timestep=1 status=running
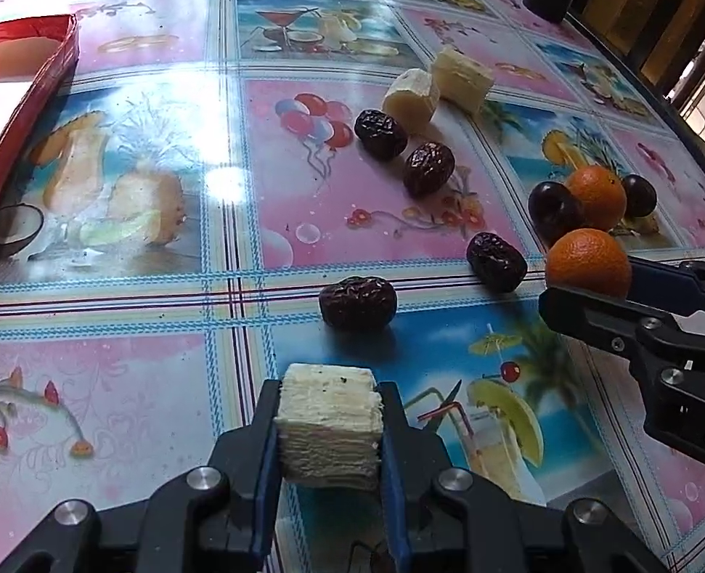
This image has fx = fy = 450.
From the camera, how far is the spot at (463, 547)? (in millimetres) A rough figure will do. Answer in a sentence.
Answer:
It's about 66mm away.
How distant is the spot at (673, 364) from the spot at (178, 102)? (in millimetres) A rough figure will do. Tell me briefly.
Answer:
About 240mm apart.
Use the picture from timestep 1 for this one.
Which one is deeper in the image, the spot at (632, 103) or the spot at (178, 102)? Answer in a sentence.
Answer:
That would be the spot at (632, 103).
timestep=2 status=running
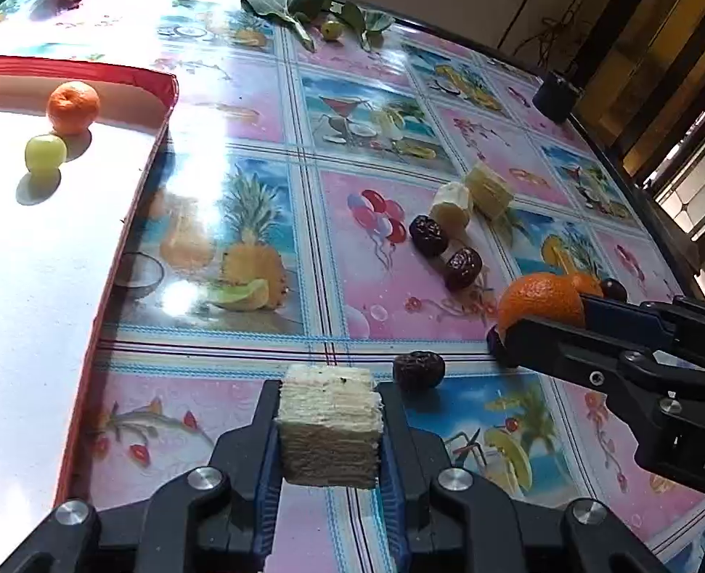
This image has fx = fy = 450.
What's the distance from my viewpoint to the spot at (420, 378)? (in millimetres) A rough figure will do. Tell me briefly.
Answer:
Approximately 209mm.
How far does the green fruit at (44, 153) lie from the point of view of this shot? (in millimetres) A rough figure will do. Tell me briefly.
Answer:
About 194mm.
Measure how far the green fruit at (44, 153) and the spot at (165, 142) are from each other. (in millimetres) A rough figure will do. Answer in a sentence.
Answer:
My estimate is 84mm.
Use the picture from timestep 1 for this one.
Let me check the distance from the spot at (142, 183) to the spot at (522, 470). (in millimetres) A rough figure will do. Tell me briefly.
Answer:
Approximately 189mm.
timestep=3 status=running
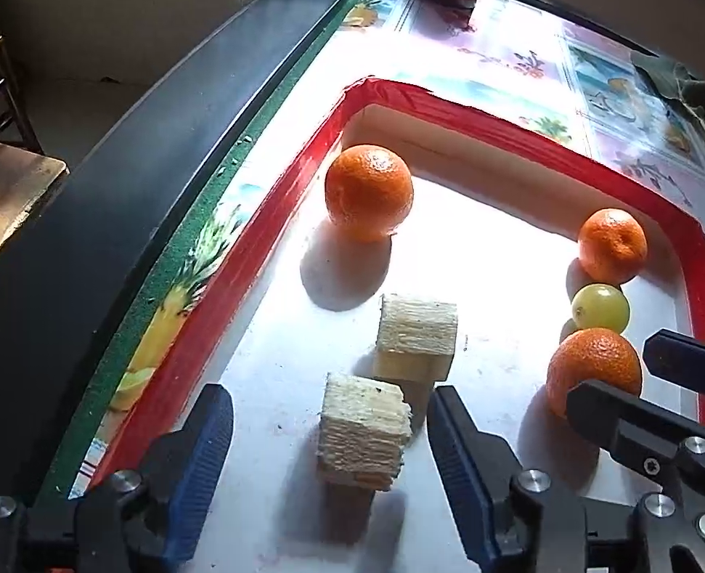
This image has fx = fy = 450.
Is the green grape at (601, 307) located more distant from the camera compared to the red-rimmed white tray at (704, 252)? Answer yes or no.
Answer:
no
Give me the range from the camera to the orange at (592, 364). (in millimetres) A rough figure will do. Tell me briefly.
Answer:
Looks like 129mm.
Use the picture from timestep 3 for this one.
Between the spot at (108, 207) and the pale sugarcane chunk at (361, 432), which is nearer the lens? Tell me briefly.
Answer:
The pale sugarcane chunk at (361, 432).
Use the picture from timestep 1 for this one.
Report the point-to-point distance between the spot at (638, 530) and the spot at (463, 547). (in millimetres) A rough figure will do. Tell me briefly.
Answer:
Roughly 126mm in a straight line.
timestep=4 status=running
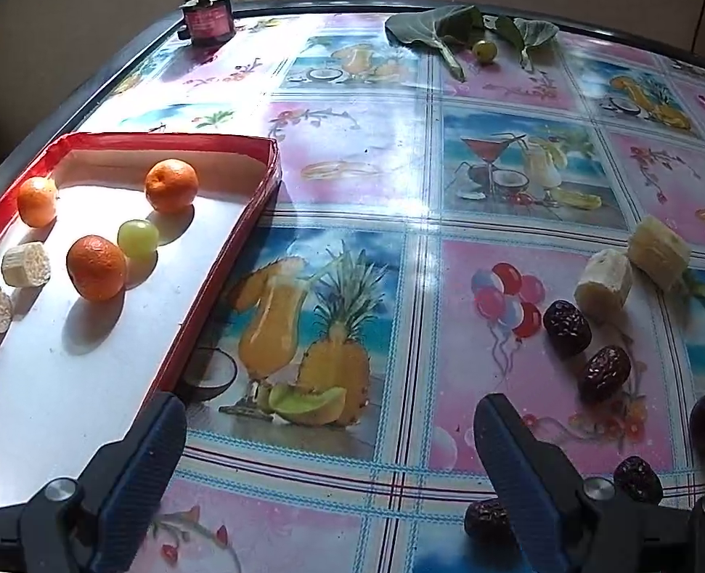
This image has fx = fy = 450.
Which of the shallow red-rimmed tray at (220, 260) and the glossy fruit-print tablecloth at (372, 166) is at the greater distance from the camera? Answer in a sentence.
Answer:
The glossy fruit-print tablecloth is the farther one.
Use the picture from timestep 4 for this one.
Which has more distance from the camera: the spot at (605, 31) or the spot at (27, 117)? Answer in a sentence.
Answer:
I think the spot at (27, 117).
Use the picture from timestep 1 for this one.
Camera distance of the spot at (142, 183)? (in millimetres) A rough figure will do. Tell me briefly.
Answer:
Roughly 172mm.
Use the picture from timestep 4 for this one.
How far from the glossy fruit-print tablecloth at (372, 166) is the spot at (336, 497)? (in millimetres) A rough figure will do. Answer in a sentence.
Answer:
I get 208mm.
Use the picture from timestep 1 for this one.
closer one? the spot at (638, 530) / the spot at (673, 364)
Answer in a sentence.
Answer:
It's the spot at (673, 364).
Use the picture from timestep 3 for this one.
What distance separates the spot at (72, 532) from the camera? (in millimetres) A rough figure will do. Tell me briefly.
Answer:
61mm or so.
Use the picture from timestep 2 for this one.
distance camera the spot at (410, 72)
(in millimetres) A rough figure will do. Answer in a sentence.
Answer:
I'd estimate 469mm.
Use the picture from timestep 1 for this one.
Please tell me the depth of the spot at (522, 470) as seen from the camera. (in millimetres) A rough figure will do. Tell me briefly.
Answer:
Around 144mm.
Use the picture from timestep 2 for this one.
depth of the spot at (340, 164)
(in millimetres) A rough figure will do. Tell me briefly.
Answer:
Approximately 306mm.
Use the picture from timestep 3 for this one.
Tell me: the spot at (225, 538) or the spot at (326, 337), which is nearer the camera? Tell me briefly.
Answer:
The spot at (225, 538), by the look of it.
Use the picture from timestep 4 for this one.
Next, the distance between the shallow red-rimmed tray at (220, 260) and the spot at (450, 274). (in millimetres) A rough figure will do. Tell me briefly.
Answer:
About 118mm apart.
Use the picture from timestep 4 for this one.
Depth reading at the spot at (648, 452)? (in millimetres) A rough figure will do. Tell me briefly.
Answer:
166mm, roughly.
